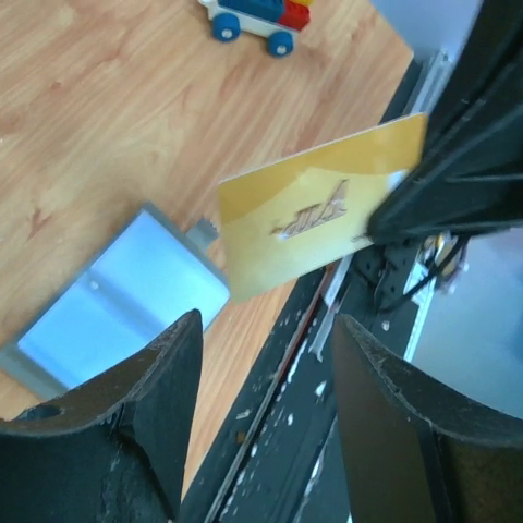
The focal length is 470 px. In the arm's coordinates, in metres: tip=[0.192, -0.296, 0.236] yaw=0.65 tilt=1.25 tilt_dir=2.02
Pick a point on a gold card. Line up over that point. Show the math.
Gold card: pixel (299, 204)
Where the gripper would land: (100, 371)
Gap right in the image ≈ 0.010 m
Gap up in the image ≈ 0.041 m
Image right, in the arm's axes = (cos(yaw), sin(yaw)) = (cos(0.65), sin(0.65)) = (0.796, 0.605)
Image up, in the arm's axes = (-sin(yaw), cos(yaw)) = (-0.605, 0.796)
Move = gap right · image right + gap up · image up = 0.010 · (0.796, 0.605) + 0.041 · (-0.605, 0.796) = (-0.017, 0.039) m
New position = tip + move = (0.192, -0.296) + (-0.017, 0.039) = (0.175, -0.257) m
Distance to move = √((-0.017)² + 0.039²) = 0.043 m
Lined up before the move (within 0.02 m)? 0.043 ≥ 0.02, so no
